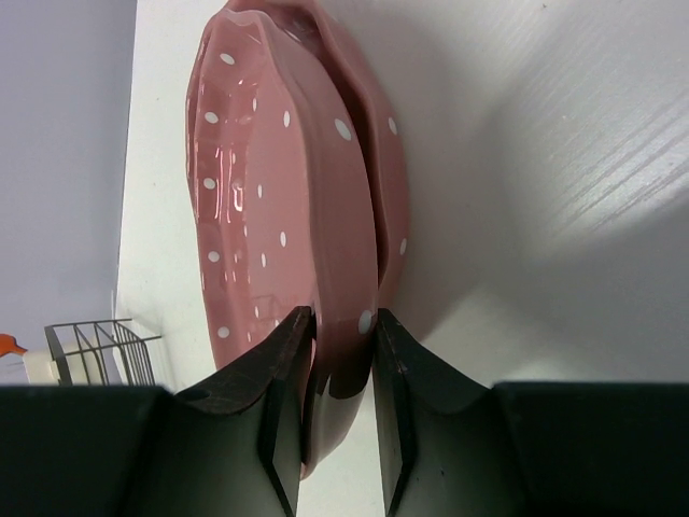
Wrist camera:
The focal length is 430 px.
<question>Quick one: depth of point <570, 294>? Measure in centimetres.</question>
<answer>12.7cm</answer>
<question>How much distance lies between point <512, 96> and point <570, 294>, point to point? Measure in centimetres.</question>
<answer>6.3cm</answer>
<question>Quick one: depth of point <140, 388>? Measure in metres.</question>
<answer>0.035m</answer>
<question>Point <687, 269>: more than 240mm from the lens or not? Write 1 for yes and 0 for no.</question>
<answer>0</answer>
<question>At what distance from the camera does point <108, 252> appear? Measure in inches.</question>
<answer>28.2in</answer>
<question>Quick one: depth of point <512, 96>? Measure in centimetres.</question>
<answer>12.9cm</answer>
